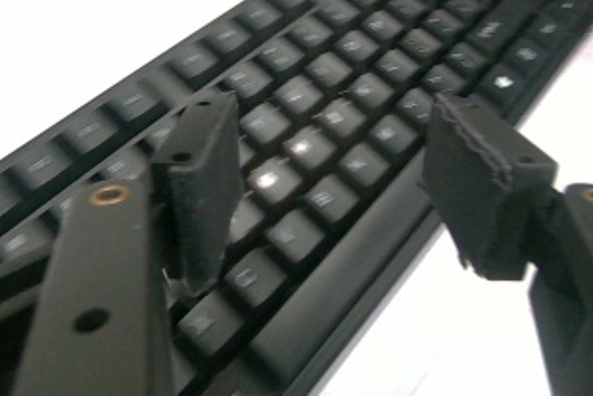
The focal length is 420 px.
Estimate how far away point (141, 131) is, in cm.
15.5
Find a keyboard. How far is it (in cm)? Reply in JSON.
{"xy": [405, 18], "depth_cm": 19.2}
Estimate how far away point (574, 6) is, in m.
0.213
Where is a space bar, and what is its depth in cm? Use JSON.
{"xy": [286, 343], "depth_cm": 12.6}
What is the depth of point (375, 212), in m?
0.149
